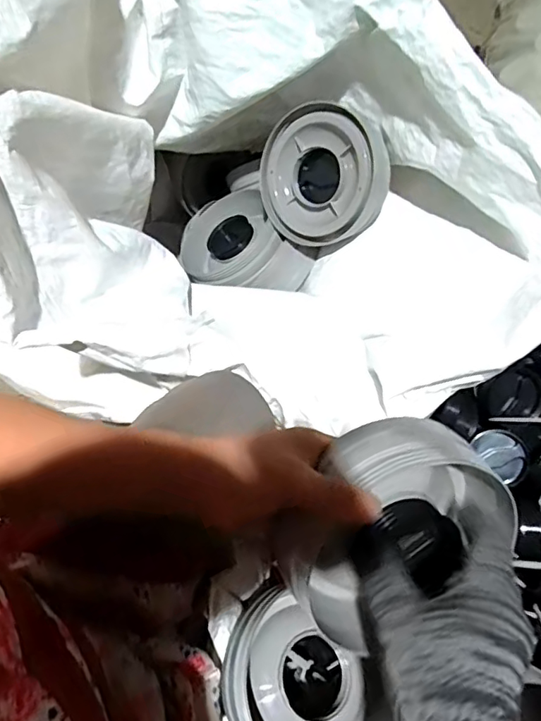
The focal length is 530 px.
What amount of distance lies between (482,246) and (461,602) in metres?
0.44

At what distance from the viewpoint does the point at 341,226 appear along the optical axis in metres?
0.63

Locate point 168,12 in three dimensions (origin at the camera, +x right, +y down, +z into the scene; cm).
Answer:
(-11.3, -38.8, 58.3)

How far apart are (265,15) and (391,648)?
59.8 centimetres

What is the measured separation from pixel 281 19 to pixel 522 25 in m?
0.67

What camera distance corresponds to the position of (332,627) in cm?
36.8

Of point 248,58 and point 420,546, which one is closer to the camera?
point 420,546

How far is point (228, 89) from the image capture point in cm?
61.3

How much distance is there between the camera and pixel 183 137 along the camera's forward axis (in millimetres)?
695

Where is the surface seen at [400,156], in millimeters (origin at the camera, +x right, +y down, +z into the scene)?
(150, -237, 608)

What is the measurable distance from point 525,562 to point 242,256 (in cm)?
49.8

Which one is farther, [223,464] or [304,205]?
[304,205]

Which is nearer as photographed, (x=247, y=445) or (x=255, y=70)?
(x=247, y=445)

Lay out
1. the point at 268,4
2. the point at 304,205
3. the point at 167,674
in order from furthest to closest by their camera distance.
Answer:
the point at 304,205 > the point at 268,4 > the point at 167,674

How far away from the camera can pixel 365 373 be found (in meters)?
0.57

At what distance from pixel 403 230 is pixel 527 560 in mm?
406

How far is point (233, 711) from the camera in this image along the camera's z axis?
0.46 metres

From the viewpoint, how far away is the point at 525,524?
1.959 ft

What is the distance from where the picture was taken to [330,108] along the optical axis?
0.61 m

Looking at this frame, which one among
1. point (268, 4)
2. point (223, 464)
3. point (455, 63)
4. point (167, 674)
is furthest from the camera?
point (268, 4)

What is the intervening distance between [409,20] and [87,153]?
34.8cm

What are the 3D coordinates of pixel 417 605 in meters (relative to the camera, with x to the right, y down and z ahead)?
(0.080, 0.133, 0.287)

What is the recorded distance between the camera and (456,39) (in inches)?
19.23
